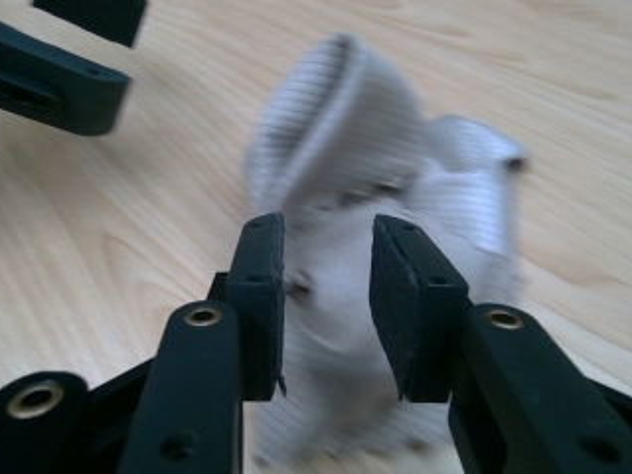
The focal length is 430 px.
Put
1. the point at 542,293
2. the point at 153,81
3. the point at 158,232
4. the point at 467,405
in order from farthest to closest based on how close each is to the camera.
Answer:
1. the point at 153,81
2. the point at 158,232
3. the point at 542,293
4. the point at 467,405

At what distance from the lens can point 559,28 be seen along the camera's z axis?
251 mm

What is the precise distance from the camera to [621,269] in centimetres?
16.2

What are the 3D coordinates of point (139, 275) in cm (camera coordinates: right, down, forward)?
(-7.1, 1.5, 16.8)

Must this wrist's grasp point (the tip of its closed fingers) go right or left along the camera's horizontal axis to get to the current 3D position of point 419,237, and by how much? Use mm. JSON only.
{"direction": "right", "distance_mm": 17}

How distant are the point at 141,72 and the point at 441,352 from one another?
0.800 feet

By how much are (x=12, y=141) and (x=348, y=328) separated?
21.1 cm

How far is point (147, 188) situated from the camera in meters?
0.195

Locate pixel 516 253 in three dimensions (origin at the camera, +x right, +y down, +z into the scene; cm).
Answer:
(7.6, 0.6, 16.7)

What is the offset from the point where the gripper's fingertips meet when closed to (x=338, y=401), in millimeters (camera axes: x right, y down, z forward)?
(3, 37, 2)

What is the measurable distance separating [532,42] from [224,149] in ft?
0.597

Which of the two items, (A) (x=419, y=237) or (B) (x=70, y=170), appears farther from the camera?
(B) (x=70, y=170)

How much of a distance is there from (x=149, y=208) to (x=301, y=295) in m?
0.098

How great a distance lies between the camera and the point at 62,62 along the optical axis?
126 mm

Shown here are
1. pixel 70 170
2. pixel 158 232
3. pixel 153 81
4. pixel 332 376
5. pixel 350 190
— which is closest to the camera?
pixel 332 376

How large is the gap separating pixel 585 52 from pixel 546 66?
25 mm

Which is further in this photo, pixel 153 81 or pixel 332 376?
pixel 153 81

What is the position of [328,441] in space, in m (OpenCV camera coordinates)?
(0.004, 0.061, 0.128)

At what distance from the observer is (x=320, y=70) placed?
117mm

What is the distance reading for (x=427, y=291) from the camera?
0.229 ft

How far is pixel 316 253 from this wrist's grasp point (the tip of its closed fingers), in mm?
15

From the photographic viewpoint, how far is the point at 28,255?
0.176 m

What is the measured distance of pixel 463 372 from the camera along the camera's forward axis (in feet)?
0.231

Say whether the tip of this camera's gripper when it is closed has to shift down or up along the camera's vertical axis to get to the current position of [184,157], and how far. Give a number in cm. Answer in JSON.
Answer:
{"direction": "up", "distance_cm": 4.5}

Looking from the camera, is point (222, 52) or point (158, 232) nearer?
point (158, 232)

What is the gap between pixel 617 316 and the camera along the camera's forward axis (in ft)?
0.498

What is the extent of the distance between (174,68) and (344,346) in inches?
8.10
